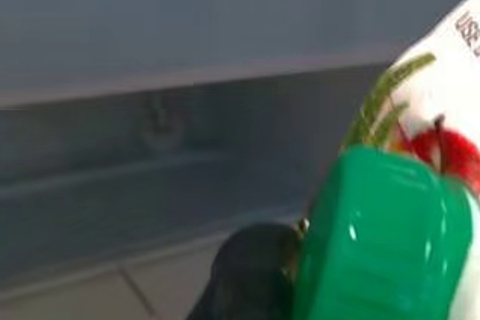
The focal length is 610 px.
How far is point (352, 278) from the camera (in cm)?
6.2
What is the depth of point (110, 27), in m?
0.127
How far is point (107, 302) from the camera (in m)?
0.279
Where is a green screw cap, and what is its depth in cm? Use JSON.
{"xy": [388, 237], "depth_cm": 6.2}
